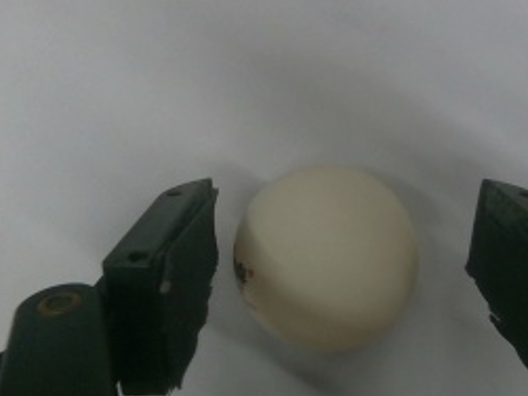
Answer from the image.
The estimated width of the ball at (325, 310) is 34 millimetres.
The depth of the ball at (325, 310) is 94 millimetres.
